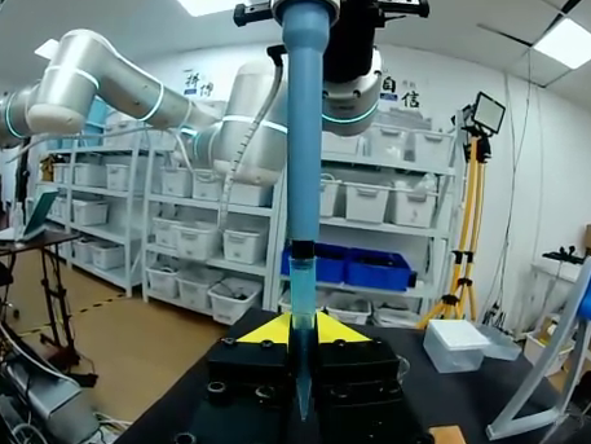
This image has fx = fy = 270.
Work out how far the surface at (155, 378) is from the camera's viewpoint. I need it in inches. 47 inches
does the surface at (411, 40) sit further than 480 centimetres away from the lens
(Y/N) N
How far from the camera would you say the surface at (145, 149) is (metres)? 2.15 metres
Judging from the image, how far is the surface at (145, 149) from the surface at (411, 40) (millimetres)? 2634 millimetres
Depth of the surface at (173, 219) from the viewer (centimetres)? 250 centimetres
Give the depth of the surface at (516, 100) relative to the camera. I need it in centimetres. 185 centimetres
